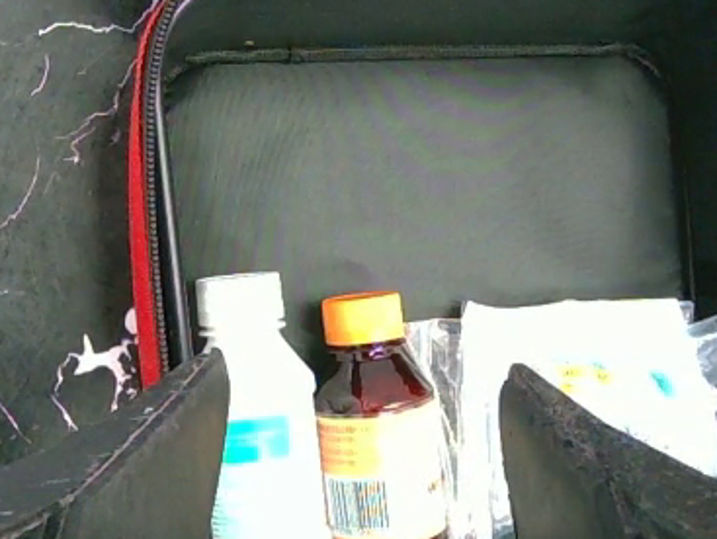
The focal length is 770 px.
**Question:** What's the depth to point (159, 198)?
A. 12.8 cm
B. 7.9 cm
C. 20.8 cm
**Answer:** C

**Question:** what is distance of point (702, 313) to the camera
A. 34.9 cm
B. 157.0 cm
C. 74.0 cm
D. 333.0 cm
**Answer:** A

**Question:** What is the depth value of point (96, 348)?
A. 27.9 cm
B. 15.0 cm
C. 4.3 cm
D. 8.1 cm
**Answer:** A

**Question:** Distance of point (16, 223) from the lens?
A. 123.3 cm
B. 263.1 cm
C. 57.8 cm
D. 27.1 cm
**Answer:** D

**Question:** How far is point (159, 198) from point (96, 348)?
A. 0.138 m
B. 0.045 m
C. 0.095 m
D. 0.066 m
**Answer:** C

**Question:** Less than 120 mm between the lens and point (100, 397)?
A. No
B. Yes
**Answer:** A

